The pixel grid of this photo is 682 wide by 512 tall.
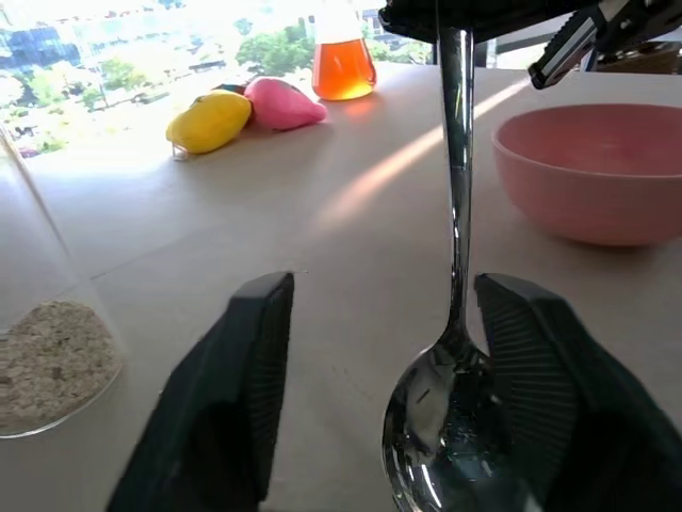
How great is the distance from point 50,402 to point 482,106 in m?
0.48

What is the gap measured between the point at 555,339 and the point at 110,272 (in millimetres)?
274

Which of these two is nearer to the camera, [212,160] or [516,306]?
[516,306]

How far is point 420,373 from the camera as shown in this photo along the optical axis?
0.14 m

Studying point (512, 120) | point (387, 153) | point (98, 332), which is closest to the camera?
point (98, 332)

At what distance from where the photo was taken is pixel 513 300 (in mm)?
83

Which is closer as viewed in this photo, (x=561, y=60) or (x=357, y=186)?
(x=561, y=60)

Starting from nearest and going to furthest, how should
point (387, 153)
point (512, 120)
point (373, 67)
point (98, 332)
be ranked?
point (98, 332)
point (512, 120)
point (387, 153)
point (373, 67)

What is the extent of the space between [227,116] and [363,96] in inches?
8.71

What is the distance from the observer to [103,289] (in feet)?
0.84

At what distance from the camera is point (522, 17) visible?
0.448 feet

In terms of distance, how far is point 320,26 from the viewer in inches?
22.80

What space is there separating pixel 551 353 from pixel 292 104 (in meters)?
0.48

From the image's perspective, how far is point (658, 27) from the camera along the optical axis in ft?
0.49

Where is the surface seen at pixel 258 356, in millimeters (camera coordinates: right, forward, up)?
(-13, 68, -16)

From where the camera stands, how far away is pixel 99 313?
0.750 feet

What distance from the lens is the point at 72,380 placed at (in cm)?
17.7

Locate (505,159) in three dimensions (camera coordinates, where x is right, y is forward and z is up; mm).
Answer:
(89, 233, 54)

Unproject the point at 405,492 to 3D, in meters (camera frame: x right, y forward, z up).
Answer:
(0.018, 0.122, -0.067)

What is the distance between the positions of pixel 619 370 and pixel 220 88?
559 mm

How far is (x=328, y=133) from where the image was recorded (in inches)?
18.53

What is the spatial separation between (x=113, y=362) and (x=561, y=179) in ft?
0.73
